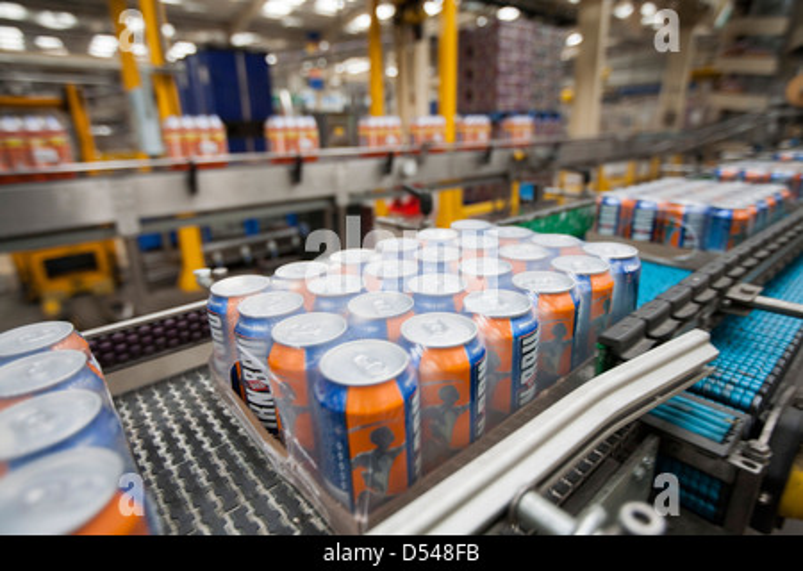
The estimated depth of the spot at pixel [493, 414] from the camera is 423 millimeters.
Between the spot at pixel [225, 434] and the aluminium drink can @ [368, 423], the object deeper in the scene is the spot at pixel [225, 434].
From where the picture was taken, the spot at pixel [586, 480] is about 410 millimeters away.
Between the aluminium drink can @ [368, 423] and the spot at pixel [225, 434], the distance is 187 millimeters.
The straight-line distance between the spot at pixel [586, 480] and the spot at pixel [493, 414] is 89 millimeters.
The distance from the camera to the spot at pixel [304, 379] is 364 millimeters.
